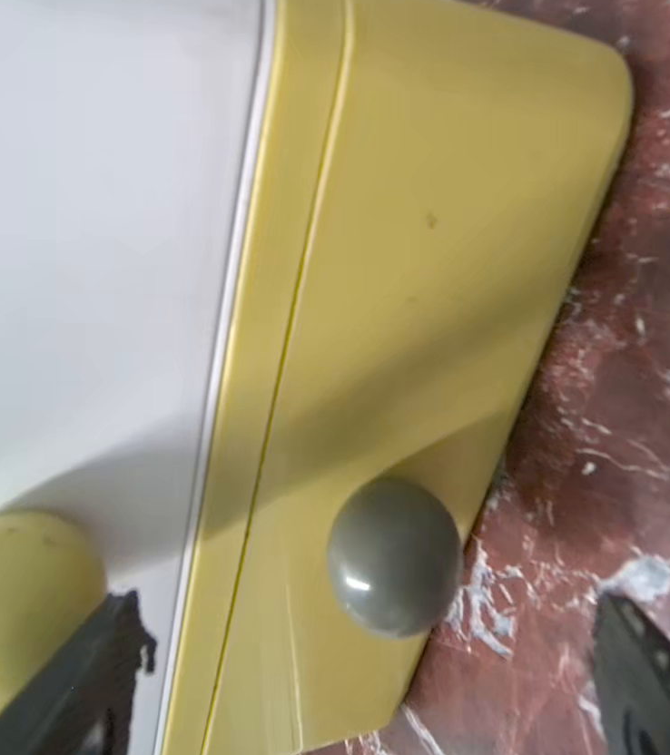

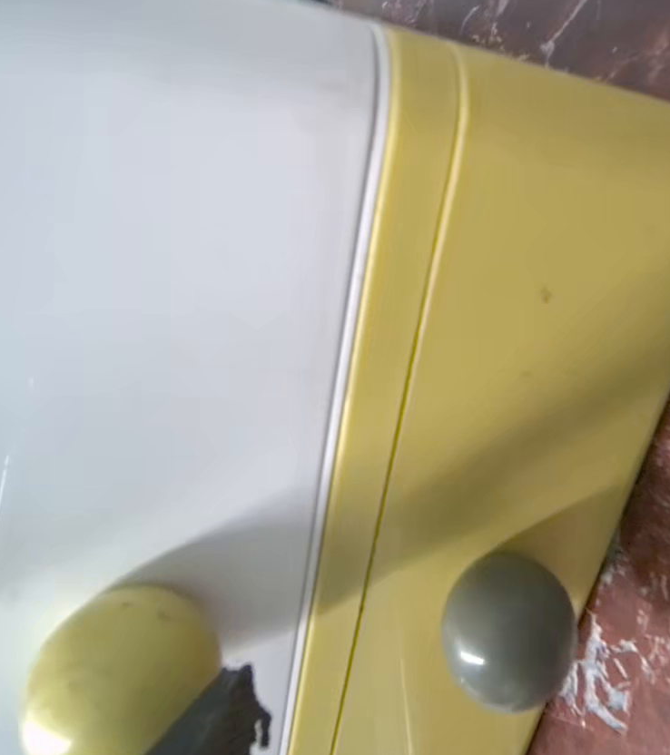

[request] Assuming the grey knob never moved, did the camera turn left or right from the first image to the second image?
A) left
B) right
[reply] A)
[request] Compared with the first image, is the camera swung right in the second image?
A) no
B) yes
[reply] A)
